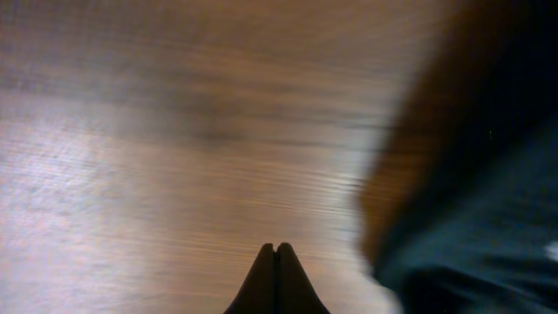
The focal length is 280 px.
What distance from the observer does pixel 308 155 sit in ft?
0.356

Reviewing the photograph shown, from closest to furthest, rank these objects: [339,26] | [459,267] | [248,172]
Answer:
[339,26], [248,172], [459,267]

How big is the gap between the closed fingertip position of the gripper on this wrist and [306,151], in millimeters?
40

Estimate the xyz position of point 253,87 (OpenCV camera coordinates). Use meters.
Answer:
(-0.009, -0.023, 0.093)

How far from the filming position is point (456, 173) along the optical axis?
115 millimetres

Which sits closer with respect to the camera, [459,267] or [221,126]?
[221,126]

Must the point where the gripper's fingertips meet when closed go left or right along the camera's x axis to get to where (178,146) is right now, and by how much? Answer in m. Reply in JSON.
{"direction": "left", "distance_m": 0.037}

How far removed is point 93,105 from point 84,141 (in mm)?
16

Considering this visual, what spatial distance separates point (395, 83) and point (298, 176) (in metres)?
0.049

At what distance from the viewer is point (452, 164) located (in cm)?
11.3

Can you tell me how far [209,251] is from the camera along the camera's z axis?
13.7 centimetres

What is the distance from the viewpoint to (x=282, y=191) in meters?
0.118

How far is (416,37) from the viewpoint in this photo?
0.086 m

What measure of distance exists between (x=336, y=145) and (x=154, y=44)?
0.069 meters

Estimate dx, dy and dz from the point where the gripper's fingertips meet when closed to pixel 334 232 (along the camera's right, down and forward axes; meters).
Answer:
(0.026, 0.001, 0.037)

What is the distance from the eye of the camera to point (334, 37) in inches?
3.38

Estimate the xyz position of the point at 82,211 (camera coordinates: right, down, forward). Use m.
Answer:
(-0.085, 0.023, 0.120)

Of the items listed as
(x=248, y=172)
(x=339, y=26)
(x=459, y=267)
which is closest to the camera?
(x=339, y=26)

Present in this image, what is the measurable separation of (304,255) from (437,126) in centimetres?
8.4

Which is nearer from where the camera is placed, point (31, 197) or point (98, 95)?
point (98, 95)

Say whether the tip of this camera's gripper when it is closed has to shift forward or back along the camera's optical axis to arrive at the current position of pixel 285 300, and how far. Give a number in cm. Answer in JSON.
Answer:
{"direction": "back", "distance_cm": 3.6}

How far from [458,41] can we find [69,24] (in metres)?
0.117

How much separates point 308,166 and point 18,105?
102mm

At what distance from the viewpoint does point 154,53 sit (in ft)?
0.284

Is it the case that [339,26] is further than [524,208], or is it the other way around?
[524,208]

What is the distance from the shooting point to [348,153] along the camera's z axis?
0.109 meters

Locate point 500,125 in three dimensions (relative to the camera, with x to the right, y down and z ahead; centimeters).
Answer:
(8.1, -1.2, 10.3)
